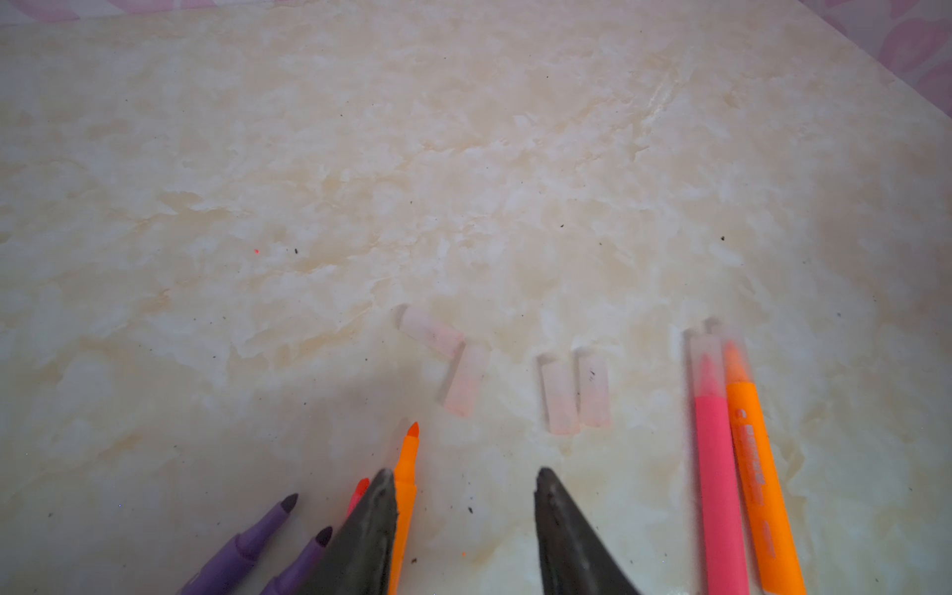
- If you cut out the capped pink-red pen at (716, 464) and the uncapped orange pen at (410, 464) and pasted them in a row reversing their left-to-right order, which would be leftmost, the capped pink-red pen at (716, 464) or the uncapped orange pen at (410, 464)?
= the capped pink-red pen
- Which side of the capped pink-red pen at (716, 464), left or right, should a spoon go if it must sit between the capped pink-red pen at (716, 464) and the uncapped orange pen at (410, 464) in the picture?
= left
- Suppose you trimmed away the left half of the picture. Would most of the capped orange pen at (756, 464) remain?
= yes
